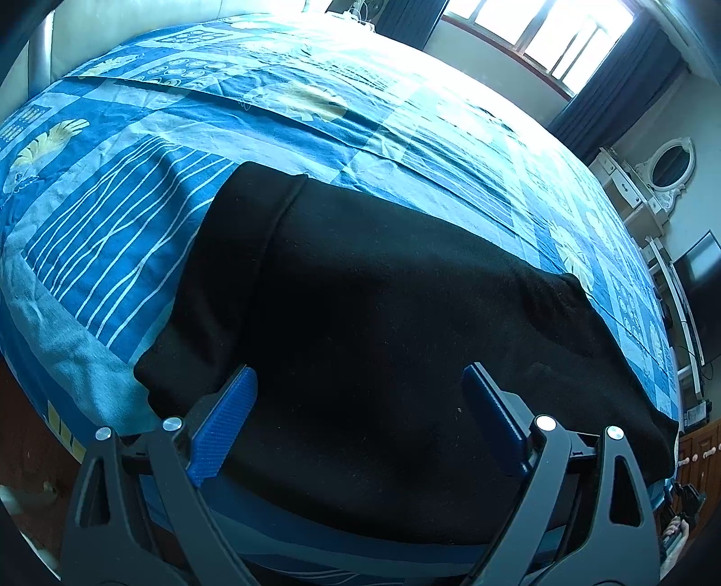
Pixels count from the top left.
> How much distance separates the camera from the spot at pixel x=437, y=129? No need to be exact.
Depth: 34 centimeters.
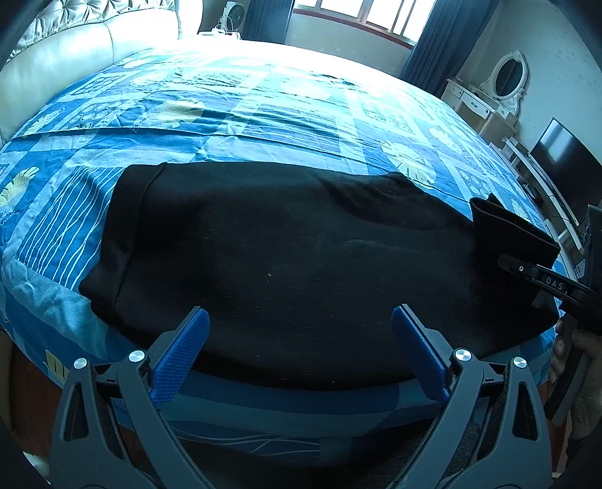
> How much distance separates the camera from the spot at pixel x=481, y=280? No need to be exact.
Depth: 20 centimeters.
